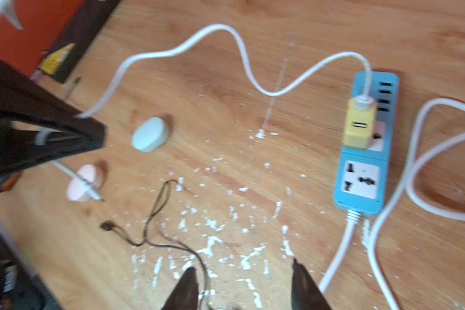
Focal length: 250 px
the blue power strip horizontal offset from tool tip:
Right: 4.8 inches.
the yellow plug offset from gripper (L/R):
Right: 4.8 inches.
